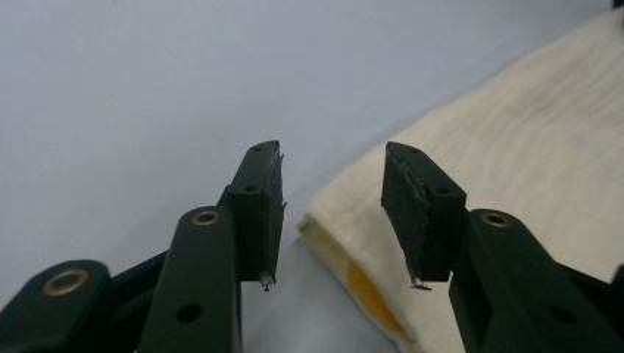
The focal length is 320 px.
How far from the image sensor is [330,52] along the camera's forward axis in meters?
0.198

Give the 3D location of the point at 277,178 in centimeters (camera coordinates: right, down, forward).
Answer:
(-1.1, 0.1, 10.2)

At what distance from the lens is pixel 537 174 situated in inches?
6.53

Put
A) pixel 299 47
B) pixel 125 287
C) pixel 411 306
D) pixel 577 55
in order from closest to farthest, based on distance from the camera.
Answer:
pixel 125 287 < pixel 411 306 < pixel 299 47 < pixel 577 55

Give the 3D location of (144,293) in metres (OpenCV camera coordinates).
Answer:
(-0.035, 0.024, 0.066)

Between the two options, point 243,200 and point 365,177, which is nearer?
point 243,200

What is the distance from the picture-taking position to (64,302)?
0.172ft

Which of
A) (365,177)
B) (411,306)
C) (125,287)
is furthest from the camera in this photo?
(365,177)

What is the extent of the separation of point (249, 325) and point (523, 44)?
0.826 feet

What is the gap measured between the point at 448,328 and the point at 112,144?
0.519ft

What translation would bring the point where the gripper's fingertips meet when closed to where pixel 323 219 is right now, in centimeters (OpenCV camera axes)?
(-0.5, 1.6, 2.3)

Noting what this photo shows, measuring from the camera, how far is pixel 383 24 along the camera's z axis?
218 mm

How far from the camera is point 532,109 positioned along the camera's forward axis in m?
0.190

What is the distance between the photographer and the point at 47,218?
0.416 ft

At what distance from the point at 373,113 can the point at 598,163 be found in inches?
5.01

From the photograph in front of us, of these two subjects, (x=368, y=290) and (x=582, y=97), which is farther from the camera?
(x=582, y=97)

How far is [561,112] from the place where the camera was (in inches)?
7.56

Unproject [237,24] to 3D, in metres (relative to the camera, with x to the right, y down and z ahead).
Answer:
(-0.048, -0.097, 0.203)

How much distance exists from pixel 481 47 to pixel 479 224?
0.192 metres

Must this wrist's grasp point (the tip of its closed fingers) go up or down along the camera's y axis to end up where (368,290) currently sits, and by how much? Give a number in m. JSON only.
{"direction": "down", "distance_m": 0.042}

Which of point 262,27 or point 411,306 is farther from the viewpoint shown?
point 262,27

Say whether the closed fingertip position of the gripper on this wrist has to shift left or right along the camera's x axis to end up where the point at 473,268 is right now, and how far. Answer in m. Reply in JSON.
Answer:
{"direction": "right", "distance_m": 0.026}

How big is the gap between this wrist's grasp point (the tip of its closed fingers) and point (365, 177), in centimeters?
3.9

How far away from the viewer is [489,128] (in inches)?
7.03

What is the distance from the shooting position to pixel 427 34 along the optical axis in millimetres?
218

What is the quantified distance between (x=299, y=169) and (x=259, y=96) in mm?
51

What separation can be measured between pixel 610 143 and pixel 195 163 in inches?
9.07
